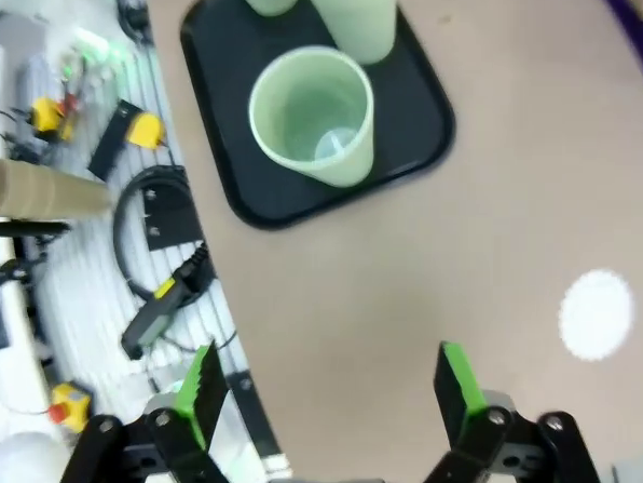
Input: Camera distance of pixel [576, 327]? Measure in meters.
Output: Estimated at 0.359 meters.
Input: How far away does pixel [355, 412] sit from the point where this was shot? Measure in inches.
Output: 16.1 inches.
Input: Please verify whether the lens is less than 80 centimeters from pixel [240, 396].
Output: yes
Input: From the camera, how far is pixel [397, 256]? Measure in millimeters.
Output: About 402 millimeters.
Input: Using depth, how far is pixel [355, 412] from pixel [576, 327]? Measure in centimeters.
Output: Just about 26.5 centimeters.
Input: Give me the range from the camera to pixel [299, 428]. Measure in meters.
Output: The depth is 0.423 meters.
